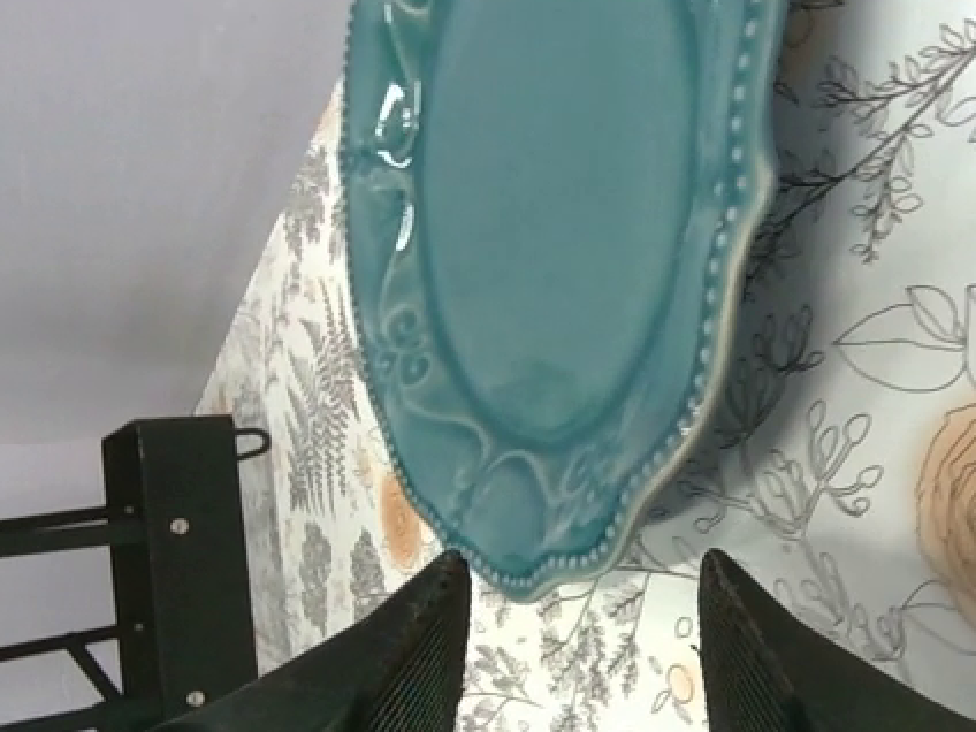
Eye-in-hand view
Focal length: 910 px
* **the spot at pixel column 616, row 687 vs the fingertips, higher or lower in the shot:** lower
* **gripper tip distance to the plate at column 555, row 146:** 11.2 cm
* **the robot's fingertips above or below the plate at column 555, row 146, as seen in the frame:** below
